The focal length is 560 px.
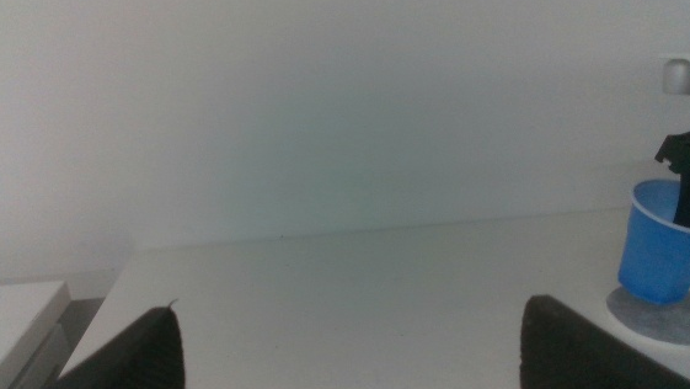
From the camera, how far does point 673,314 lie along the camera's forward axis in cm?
45.4

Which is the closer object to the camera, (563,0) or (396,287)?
(396,287)

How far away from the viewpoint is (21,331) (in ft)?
1.647

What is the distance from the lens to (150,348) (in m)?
0.100

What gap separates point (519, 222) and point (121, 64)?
1.544 ft

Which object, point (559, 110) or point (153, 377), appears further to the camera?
point (559, 110)

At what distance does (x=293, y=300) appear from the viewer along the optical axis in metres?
0.527

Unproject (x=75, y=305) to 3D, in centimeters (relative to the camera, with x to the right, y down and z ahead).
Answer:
(-29.2, 12.1, 60.3)

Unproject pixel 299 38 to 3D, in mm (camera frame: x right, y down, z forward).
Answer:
(-47, -160, 575)

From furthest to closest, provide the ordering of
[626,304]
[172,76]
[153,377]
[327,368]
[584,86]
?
[584,86] → [172,76] → [626,304] → [327,368] → [153,377]

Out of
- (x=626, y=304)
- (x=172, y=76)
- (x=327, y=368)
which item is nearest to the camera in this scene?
(x=327, y=368)

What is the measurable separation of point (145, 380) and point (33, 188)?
1.982ft

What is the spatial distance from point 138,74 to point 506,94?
1.287ft

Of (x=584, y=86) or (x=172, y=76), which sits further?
(x=584, y=86)

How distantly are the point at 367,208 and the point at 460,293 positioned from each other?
17.9 centimetres

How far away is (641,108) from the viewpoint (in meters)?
0.634

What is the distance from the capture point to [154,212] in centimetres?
63.7

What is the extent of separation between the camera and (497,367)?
1.369 ft

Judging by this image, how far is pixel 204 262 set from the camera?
618 mm

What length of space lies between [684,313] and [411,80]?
1.093 feet

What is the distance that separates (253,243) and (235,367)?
232mm

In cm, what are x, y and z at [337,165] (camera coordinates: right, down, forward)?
(-0.8, -3.3, 63.2)

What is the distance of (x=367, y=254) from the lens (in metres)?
0.606
